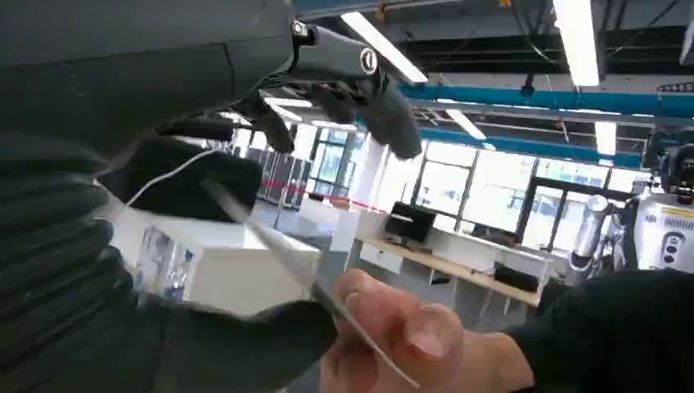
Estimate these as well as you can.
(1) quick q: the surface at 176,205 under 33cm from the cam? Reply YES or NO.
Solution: NO
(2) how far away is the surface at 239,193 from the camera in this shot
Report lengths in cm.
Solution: 62.7
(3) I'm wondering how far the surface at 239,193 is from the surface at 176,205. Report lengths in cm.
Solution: 10.6
